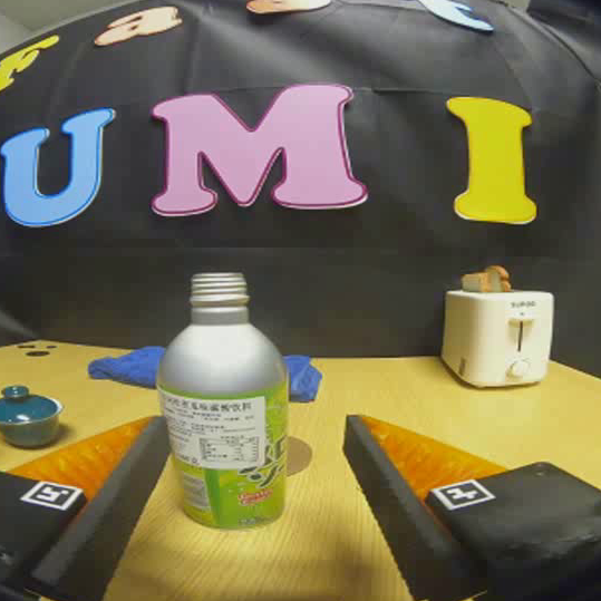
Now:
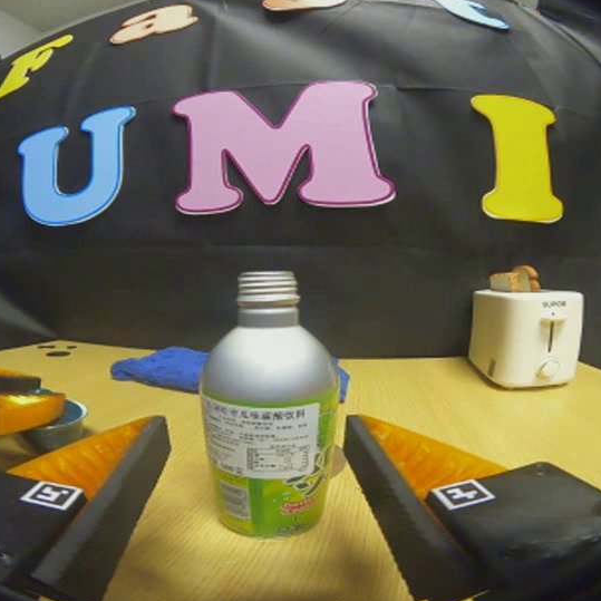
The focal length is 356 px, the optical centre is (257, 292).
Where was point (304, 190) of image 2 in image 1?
[278, 192]
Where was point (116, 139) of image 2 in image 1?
[96, 141]
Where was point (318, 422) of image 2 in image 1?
[265, 414]
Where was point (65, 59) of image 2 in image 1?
[50, 60]
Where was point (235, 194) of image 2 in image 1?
[210, 196]
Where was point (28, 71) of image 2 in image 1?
[13, 72]
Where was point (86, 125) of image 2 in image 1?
[67, 127]
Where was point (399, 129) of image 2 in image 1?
[373, 132]
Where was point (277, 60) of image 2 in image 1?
[256, 63]
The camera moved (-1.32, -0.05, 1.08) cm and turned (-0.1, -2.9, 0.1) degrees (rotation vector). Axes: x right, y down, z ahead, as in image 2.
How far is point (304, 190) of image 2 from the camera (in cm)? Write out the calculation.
In image 1: (278, 192)
Lens distortion: too large to triangulate
Depth by eye ≈ 54.2 cm
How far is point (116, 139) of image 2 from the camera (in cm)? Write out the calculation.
In image 1: (96, 141)
Lens distortion: too large to triangulate
Depth by eye ≈ 59.2 cm
